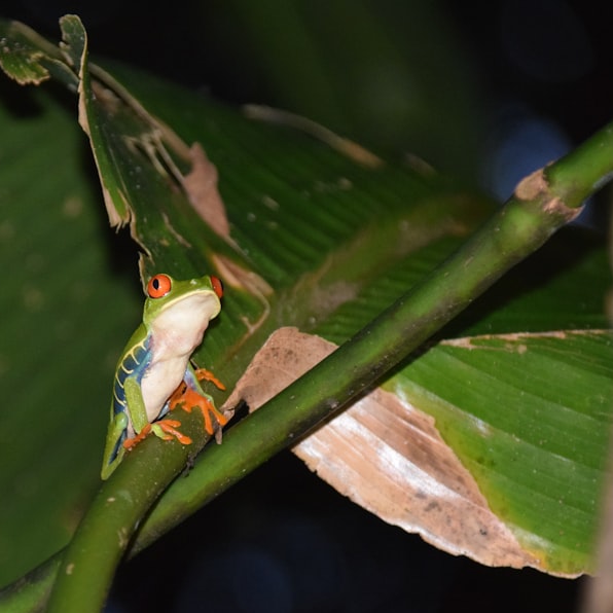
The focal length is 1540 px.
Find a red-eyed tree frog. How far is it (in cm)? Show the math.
Location: (164, 366)
Opposite edges: (106, 477), (196, 278)
Apparent size = √((196 - 106)² + (477 - 278)²) = 218 px
Actual size ≈ 5.8 cm
Distance = focal length × actual size / apparent size = 1540 × 5.8 / 218 = 41.0 cm
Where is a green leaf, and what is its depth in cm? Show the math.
Location: (346, 272)
Opposite edges: (63, 25), (603, 457)
Apparent size = √((603 - 63)² + (457 - 25)²) = 692 px
Actual size ≈ 18.6 cm
Distance = focal length × actual size / apparent size = 1540 × 18.6 / 692 = 41.4 cm
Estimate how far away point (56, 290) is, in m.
0.49
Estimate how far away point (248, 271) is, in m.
0.40
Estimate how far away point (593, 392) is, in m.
0.38
